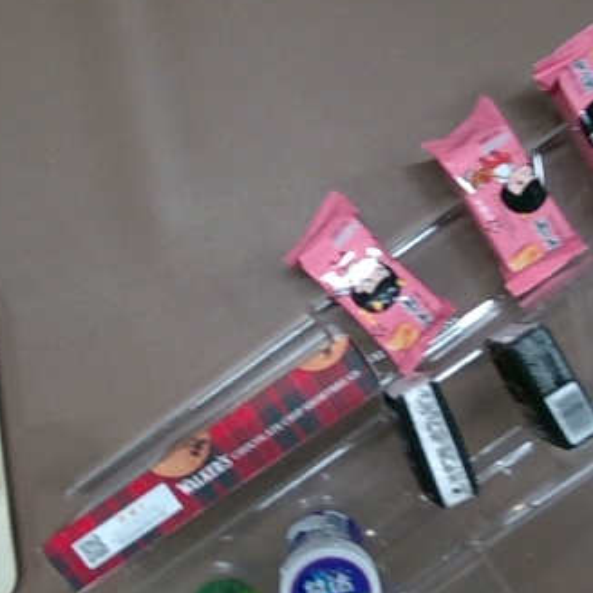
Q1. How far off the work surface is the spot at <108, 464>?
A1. about 0.0 inches

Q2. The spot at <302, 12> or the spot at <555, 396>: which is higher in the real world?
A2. the spot at <555, 396>

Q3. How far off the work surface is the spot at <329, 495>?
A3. about 0.6 inches

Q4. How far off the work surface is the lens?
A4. about 21.1 inches

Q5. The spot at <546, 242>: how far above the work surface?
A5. about 2.5 inches

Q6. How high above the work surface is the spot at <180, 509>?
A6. about 4.4 inches

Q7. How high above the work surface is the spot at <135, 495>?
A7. about 4.4 inches

